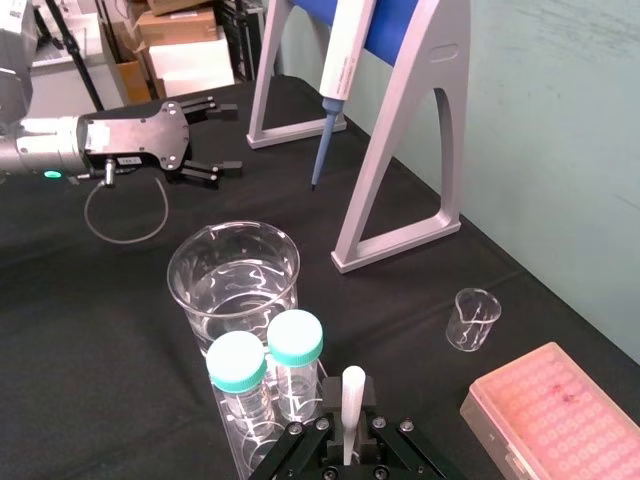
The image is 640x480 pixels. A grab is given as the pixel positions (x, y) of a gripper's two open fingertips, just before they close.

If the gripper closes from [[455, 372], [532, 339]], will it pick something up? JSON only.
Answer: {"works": false, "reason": "slips"}

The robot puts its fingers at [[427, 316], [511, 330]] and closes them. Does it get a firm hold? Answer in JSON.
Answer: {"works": true}

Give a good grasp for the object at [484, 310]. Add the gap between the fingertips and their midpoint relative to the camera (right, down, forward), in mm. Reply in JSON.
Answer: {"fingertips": [[438, 309], [500, 339]], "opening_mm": 60, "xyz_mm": [133, 72, 362]}

